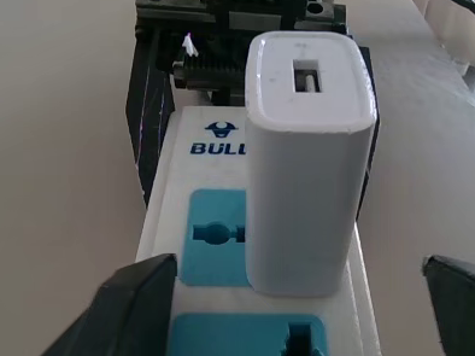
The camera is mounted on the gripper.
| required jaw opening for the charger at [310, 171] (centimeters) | 2.2 |
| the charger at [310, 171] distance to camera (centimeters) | 8.3 |
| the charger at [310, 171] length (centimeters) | 5.6 |
